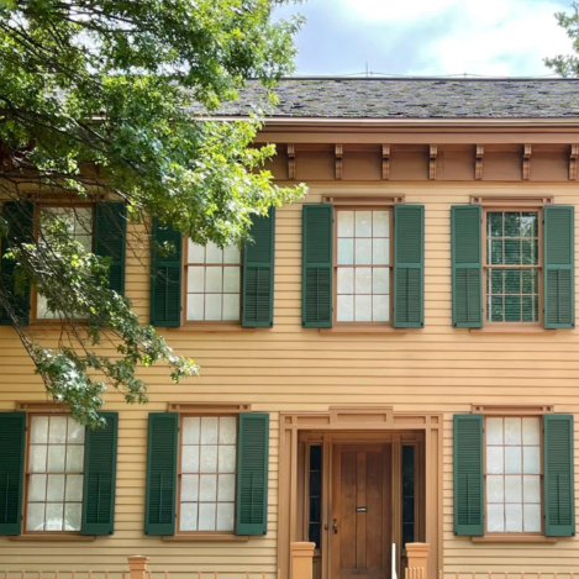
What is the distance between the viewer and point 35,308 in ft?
52.8

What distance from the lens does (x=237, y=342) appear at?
15770 mm

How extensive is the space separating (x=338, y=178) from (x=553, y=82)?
172 inches

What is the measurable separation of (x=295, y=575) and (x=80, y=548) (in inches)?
140

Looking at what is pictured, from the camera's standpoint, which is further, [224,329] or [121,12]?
[224,329]

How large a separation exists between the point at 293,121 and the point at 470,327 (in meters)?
3.64

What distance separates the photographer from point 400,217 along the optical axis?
15.8 metres

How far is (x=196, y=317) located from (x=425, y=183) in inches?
143

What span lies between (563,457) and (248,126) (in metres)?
5.96

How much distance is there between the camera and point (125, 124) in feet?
41.5

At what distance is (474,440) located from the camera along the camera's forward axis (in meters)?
15.2

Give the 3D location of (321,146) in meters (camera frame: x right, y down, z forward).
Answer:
(0.44, -1.95, 15.91)

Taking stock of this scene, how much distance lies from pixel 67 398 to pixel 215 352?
9.13 feet

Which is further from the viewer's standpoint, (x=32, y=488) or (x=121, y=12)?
(x=32, y=488)

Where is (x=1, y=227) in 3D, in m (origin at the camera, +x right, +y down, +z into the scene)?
(-3.47, -0.74, 14.29)

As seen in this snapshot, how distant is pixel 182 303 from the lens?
52.0ft

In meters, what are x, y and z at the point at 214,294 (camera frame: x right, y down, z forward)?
(-1.03, 0.07, 15.99)

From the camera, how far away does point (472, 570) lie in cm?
1460

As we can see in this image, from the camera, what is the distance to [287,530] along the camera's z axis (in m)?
15.2

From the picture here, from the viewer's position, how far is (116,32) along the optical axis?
1302cm
